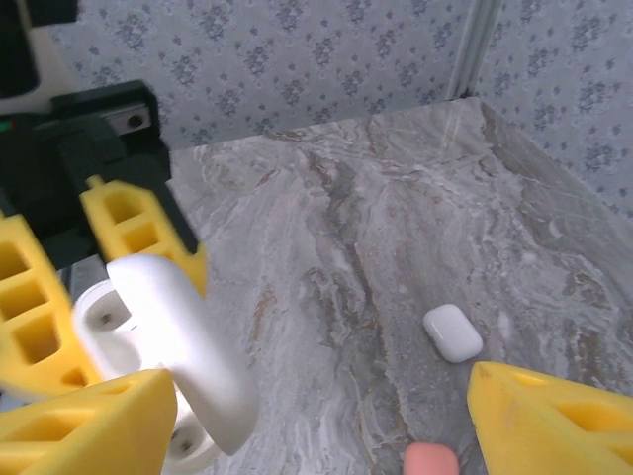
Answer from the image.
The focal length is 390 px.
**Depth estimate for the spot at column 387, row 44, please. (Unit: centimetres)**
68.6cm

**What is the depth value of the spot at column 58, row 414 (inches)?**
2.8in

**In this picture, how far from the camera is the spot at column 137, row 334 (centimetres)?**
11.2cm

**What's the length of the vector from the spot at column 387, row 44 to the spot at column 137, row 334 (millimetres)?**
707mm

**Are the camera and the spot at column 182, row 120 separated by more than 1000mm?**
No

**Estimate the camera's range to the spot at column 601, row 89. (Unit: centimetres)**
53.5cm

